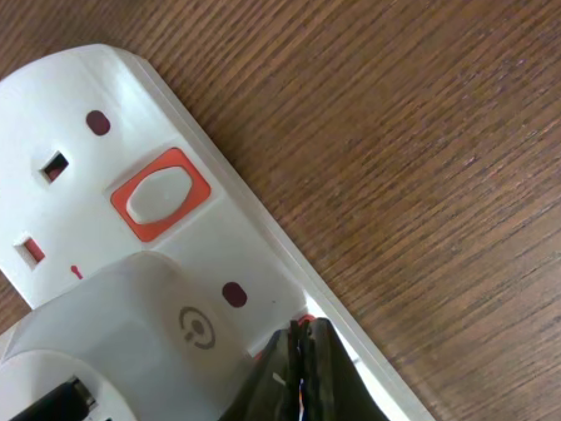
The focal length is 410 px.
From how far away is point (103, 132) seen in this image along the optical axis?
0.340 feet

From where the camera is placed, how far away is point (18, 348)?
79 millimetres

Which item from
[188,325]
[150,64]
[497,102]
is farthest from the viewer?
[150,64]

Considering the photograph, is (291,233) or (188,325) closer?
(188,325)

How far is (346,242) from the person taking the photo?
120 millimetres

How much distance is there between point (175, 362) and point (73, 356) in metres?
0.02

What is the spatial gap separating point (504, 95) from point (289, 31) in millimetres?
61

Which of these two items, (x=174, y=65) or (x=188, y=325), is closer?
(x=188, y=325)

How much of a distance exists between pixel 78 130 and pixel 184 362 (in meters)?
0.07

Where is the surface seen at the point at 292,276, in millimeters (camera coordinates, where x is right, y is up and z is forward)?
(3, -17, 103)

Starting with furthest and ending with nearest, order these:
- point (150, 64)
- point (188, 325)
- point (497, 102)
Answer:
point (150, 64) → point (497, 102) → point (188, 325)

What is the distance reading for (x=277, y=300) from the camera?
10.3 cm

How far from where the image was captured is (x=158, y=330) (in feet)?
0.25

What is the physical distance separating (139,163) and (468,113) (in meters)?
0.09

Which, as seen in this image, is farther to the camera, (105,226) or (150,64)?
(150,64)

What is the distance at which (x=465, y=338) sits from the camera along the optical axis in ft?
0.38

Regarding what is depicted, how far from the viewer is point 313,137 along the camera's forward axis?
118 millimetres

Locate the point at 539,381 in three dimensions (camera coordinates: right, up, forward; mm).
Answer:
(74, -49, 113)

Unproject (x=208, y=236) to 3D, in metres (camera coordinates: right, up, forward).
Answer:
(-0.018, -0.006, 0.103)

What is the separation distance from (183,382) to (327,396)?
0.03m

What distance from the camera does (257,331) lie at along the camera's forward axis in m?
0.10

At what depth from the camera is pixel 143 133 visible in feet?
0.34

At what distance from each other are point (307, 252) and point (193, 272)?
0.118 feet
